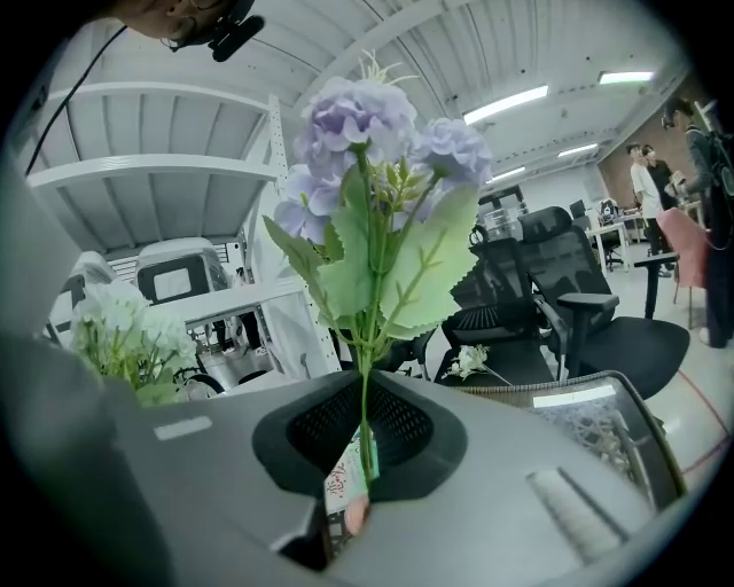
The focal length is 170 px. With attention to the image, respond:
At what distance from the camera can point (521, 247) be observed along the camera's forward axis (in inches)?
27.97

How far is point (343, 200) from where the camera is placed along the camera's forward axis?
96 mm

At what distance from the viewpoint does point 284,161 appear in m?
0.563

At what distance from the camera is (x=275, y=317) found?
92.0 cm

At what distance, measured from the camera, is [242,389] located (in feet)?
2.245

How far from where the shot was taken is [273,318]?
0.936 metres

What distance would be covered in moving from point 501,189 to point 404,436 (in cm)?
641.4

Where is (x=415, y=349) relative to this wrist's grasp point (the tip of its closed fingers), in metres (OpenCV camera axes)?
(0.205, 0.202, 0.584)

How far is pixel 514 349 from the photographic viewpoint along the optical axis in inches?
26.15

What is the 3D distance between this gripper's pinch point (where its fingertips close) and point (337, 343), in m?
0.979

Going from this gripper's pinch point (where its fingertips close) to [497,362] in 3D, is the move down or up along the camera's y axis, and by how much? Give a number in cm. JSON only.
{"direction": "down", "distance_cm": 27.1}

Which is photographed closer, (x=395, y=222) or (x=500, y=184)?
(x=395, y=222)

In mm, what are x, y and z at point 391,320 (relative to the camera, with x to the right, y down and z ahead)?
(14, 20, 104)

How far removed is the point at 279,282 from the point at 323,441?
48.2 centimetres

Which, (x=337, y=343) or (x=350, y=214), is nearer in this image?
(x=350, y=214)

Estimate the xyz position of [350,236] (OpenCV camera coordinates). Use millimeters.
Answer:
(-10, -30, 98)

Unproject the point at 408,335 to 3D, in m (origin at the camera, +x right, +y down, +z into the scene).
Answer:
(0.025, 0.029, 0.103)

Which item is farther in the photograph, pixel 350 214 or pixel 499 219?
pixel 499 219

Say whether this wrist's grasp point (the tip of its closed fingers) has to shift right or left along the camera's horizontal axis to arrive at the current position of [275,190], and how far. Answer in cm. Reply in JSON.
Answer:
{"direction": "left", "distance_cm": 32.8}

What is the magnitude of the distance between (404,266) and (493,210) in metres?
6.119

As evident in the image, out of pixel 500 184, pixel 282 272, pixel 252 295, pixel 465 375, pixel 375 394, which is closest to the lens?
pixel 375 394

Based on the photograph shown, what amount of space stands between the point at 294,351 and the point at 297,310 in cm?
23.4

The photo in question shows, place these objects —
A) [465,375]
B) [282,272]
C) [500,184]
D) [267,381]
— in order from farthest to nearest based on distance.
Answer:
[500,184] > [282,272] > [267,381] > [465,375]

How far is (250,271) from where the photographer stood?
0.923 metres

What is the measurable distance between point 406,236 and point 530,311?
981 mm

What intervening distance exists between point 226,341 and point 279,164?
5234 millimetres

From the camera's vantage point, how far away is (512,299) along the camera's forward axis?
28.79 inches
